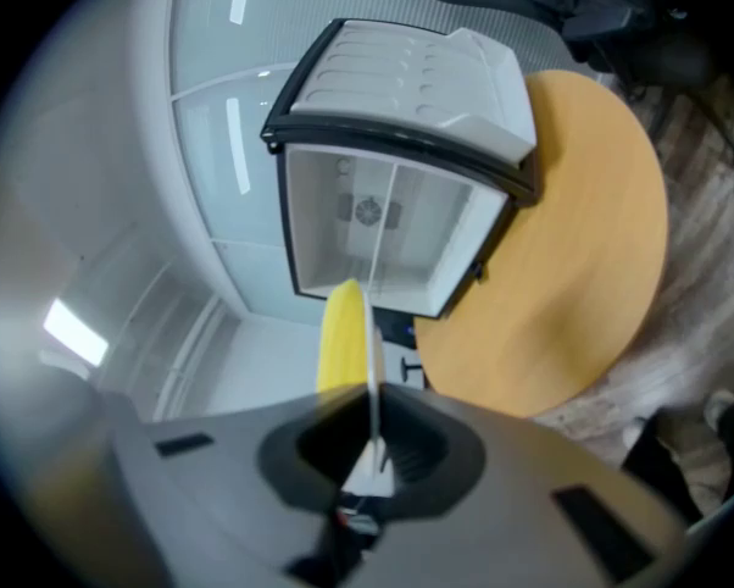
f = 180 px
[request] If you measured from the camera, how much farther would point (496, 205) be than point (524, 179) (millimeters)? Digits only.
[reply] 76
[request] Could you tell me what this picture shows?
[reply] A wide, tilted view from a gripper shows it holding a yellow object in front of an open box with a light interior, beside a rounded wooden table in a room with glass panels.
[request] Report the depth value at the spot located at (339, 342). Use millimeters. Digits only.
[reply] 132
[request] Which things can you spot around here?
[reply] I can see a gripper, a long yellow object, an open box with a pale interior and dark trim, a rounded wooden table, glass panels, ceiling lights, a wood-look floor and part of someone's feet.
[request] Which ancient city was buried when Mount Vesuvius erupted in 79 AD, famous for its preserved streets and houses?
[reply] Pompeii
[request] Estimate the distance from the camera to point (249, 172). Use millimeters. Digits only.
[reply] 866
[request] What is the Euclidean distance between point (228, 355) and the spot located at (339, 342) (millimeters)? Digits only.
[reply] 2613
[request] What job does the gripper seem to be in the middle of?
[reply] It seems to be moving a yellow object into or out of an open cooler-like box.
